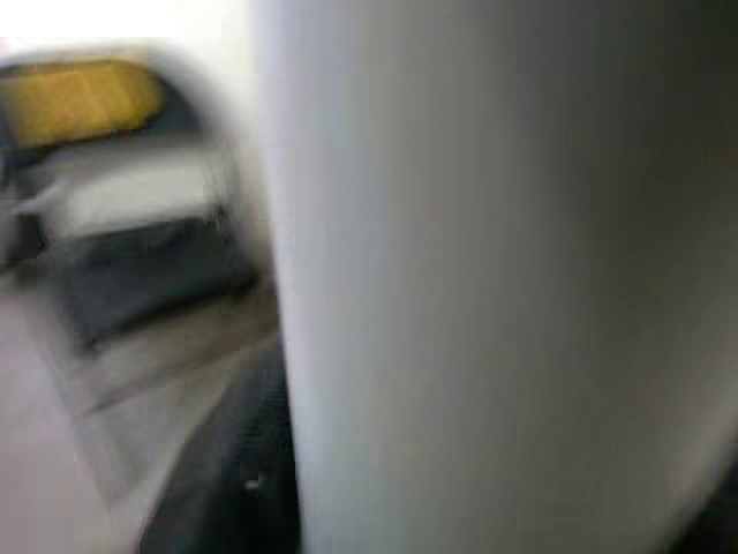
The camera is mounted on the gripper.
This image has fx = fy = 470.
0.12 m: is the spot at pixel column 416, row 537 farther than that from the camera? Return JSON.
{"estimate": false}

